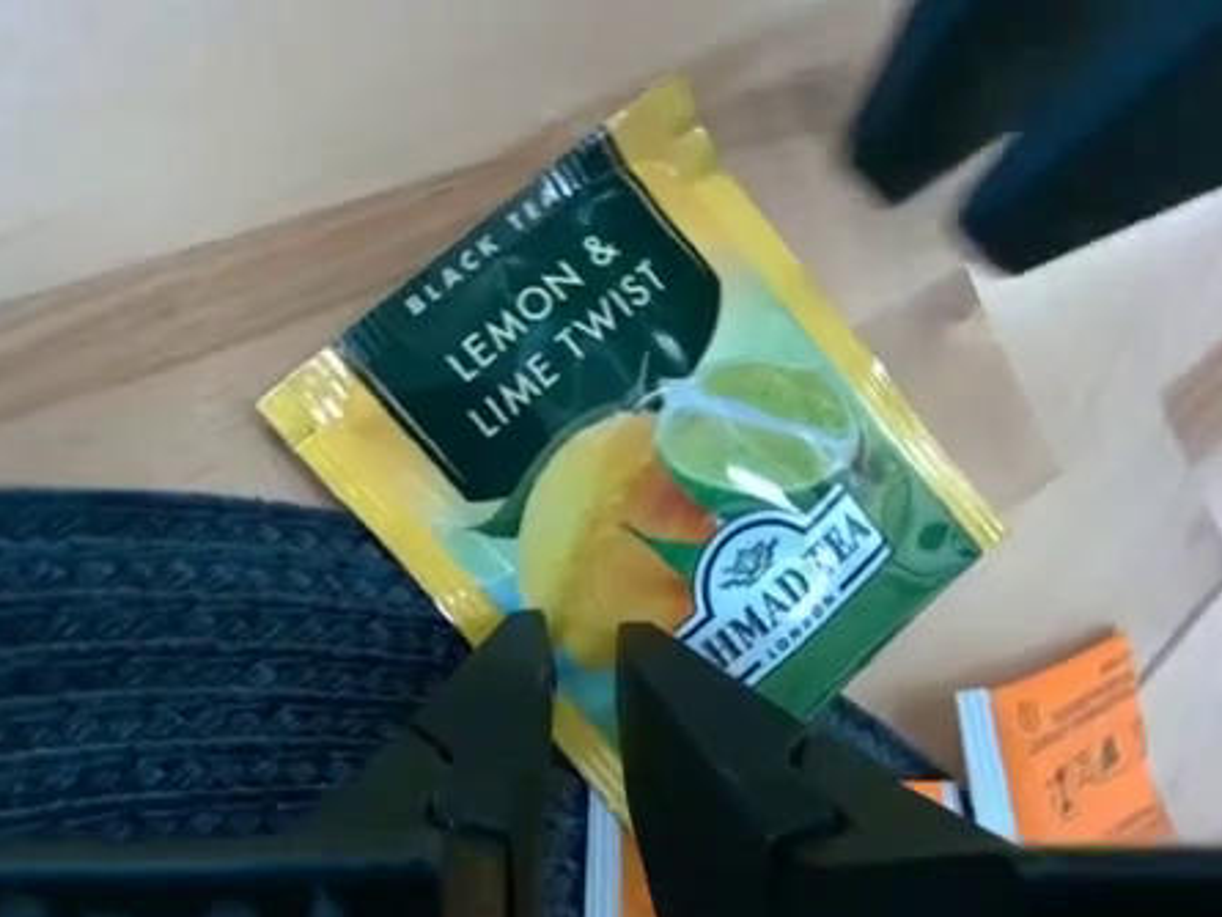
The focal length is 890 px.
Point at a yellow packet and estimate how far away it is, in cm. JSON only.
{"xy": [649, 440], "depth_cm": 10.2}
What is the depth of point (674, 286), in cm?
10.4
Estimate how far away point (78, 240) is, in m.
0.080
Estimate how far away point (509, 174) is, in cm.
9.9
